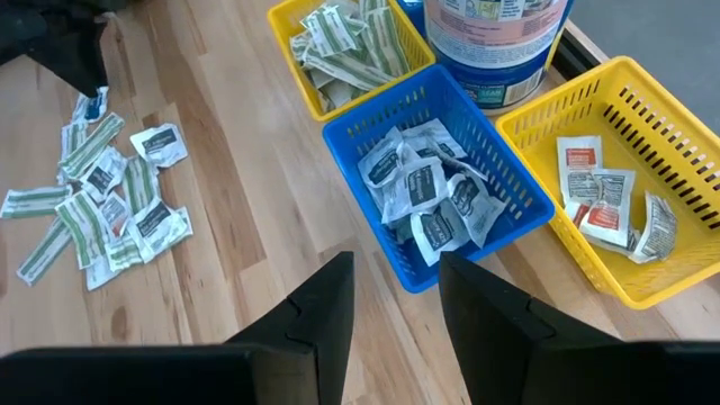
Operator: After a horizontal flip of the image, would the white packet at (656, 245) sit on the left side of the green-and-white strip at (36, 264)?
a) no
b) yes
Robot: b)
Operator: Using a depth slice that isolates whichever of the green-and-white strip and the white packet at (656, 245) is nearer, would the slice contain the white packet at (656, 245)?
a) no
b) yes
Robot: b)
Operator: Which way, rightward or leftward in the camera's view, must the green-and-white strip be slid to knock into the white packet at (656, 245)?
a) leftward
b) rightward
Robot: b)
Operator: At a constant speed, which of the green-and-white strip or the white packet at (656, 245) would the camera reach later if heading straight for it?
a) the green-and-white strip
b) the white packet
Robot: a)
